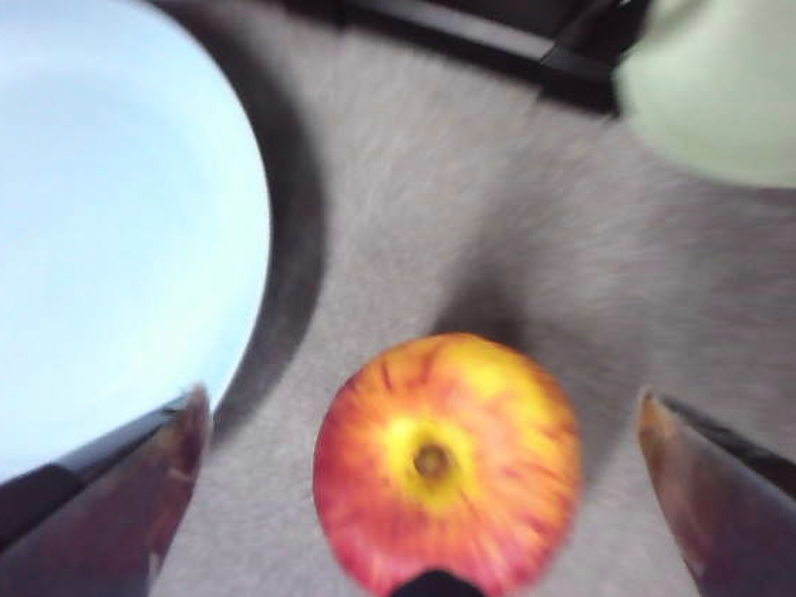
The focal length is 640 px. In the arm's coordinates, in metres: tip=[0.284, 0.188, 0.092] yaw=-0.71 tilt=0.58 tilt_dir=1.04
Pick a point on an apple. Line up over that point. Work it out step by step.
Apple: at (449, 462)
Spot straight below the gripper: (435, 407)
Gap right in the picture ≈ 0.003 m
Gap up in the picture ≈ -0.013 m
Picture right, in the arm's axes = (cos(yaw), sin(yaw)) = (cos(-0.71), sin(-0.71)) = (0.758, -0.652)
Picture up, in the arm's axes = (-sin(yaw), cos(yaw)) = (0.652, 0.758)
Move = gap right · picture right + gap up · picture up = 0.003 · (0.758, -0.652) + (-0.013) · (0.652, 0.758) = (-0.006, -0.012) m
Target = tip + move = (0.284, 0.188) + (-0.006, -0.012) = (0.278, 0.176) m
Distance to move = √((-0.006)² + (-0.012)²) = 0.013 m
Already lined up (within 0.02 m)? 0.013 < 0.02, so yes
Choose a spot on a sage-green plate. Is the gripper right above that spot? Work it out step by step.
Sage-green plate: at (756, 66)
Spot straight below the gripper: (435, 407)
Gap right in the picture ≈ 0.088 m
Gap up in the picture ≈ 0.095 m
Picture right, in the arm's axes = (cos(yaw), sin(yaw)) = (cos(-0.71), sin(-0.71)) = (0.758, -0.652)
Picture up, in the arm's axes = (-sin(yaw), cos(yaw)) = (0.652, 0.758)
Move = gap right · picture right + gap up · picture up = 0.088 · (0.758, -0.652) + 0.095 · (0.652, 0.758) = (0.129, 0.015) m
Target = tip + move = (0.284, 0.188) + (0.129, 0.015) = (0.413, 0.203) m
Distance to move = √(0.129² + 0.015²) = 0.130 m
Lined up (within 0.02 m)? 0.130 ≥ 0.02, so no
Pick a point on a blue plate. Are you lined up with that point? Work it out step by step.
Blue plate: at (88, 226)
Spot straight below the gripper: (435, 407)
Gap right in the picture ≈ -0.134 m
Gap up in the picture ≈ 0.065 m
Picture right, in the arm's axes = (cos(yaw), sin(yaw)) = (cos(-0.71), sin(-0.71)) = (0.758, -0.652)
Picture up, in the arm's axes = (-sin(yaw), cos(yaw)) = (0.652, 0.758)
Move = gap right · picture right + gap up · picture up = -0.134 · (0.758, -0.652) + 0.065 · (0.652, 0.758) = (-0.059, 0.137) m
Target = tip + move = (0.284, 0.188) + (-0.059, 0.137) = (0.225, 0.325) m
Distance to move = √((-0.059)² + 0.137²) = 0.149 m
Lined up (within 0.02 m)? 0.149 ≥ 0.02, so no
